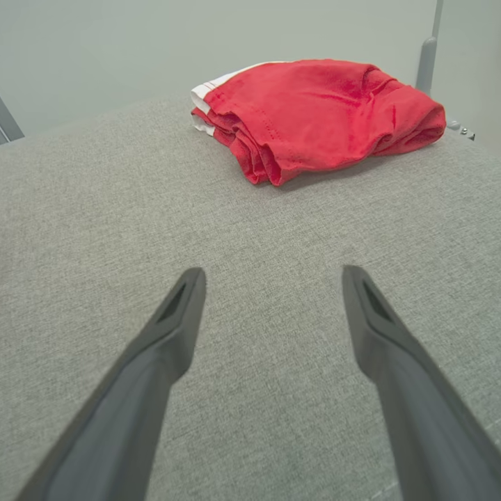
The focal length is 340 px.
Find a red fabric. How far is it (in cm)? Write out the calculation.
Pixel: (305, 115)
Opposite edges: (217, 139), (413, 88)
Size in pixels = sqrt((413 - 217)^2 + (139 - 88)^2) = 203 px
Physical size ≈ 16.4 cm
Depth = focal length * physical size / size in pixels = 340 * 16.4 / 203 = 27.5 cm
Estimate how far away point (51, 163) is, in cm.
31.3
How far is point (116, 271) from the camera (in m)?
0.208
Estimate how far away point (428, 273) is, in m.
0.190
